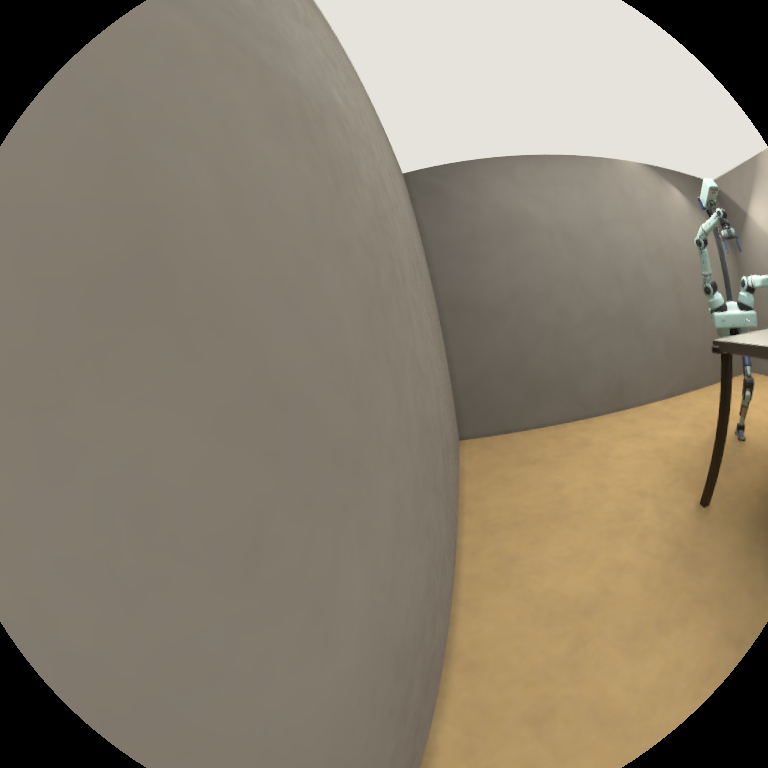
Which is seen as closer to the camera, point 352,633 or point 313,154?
point 352,633

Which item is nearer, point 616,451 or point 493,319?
point 616,451

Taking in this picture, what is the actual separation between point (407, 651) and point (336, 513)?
30.8cm

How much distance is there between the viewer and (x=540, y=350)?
6.742 ft

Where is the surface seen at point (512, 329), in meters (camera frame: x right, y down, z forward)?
(1.084, -0.460, 2.092)

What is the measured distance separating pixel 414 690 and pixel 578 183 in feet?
10.95

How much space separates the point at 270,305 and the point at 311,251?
8.8 cm

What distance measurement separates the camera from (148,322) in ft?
0.24

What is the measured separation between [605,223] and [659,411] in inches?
71.54

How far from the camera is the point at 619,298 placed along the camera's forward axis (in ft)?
5.73

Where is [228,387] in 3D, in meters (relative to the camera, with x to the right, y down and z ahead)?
(-0.072, 0.002, 0.112)

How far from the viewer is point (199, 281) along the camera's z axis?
98 mm

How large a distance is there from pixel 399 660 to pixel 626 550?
1092mm

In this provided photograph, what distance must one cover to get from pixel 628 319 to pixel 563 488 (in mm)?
1801

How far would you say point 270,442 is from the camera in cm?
13.4

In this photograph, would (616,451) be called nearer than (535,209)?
Yes

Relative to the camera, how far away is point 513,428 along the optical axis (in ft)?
7.30

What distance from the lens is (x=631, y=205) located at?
148.0cm

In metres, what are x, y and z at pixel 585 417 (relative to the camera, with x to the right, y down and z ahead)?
(1.859, 0.309, 2.022)

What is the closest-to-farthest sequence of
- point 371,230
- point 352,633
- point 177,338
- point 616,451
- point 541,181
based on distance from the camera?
point 177,338
point 352,633
point 371,230
point 616,451
point 541,181

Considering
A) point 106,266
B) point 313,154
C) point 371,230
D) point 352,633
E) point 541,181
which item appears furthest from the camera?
point 541,181

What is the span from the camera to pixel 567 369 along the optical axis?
201.1cm

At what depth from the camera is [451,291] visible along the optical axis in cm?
217.2
